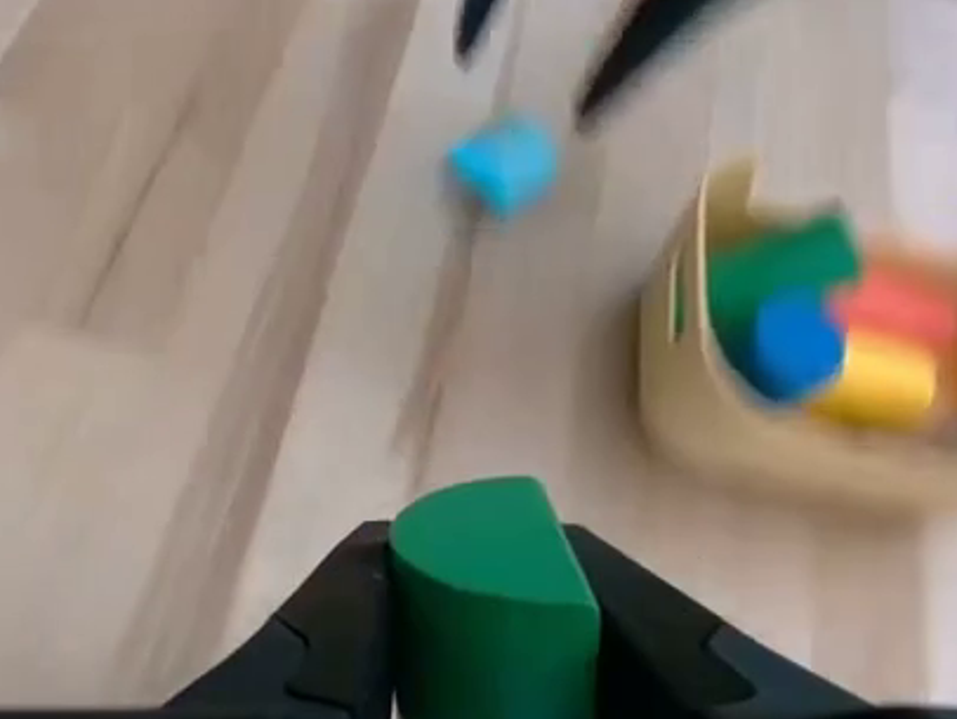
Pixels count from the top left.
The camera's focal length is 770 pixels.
By the rule that equal-sized things look smaller with distance, which of two equal-sized objects at these positions would seem smallest, the blue block at <503, 161> or the green block at <498, 614>? Answer: The blue block
In a depth map coloured red for near and blue for far, would the green block at <498, 614> be bluer than the blue block at <503, 161>? Answer: No
After rotating the image 180 degrees, would the green block at <498, 614> be shown lower than the blue block at <503, 161>? Answer: No
In pixel coordinates with the origin at the top-left and y increasing downward, which has the smaller y value: the blue block at <503, 161> or the green block at <498, 614>? Answer: The blue block
